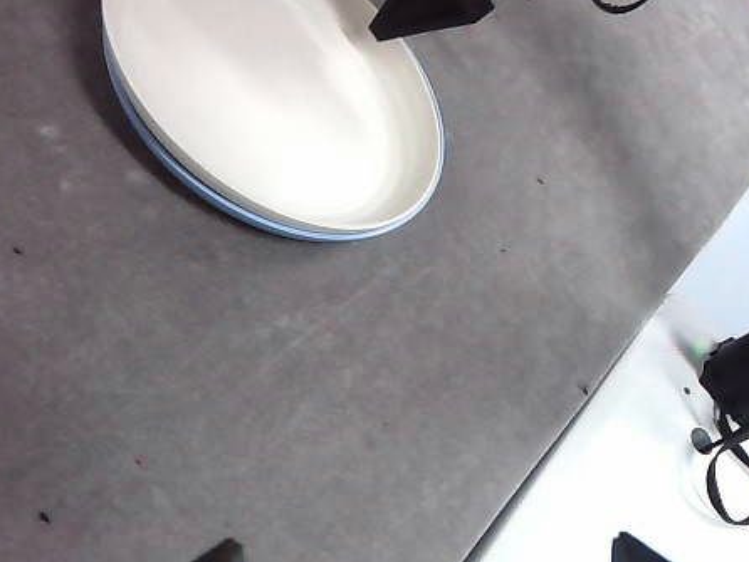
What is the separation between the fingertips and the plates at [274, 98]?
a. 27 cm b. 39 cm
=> b. 39 cm
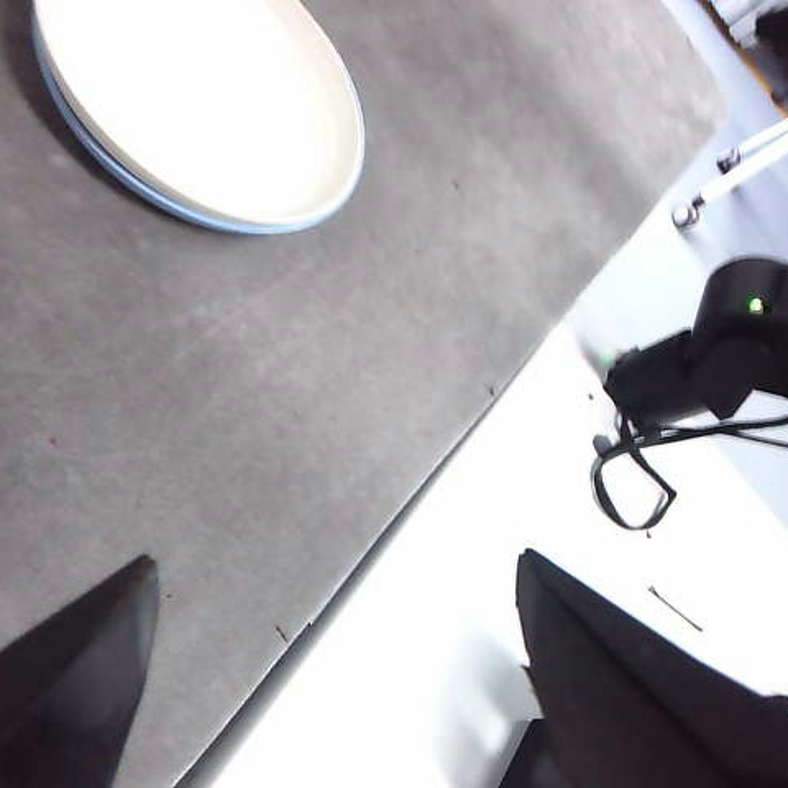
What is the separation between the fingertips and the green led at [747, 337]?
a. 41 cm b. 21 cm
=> a. 41 cm
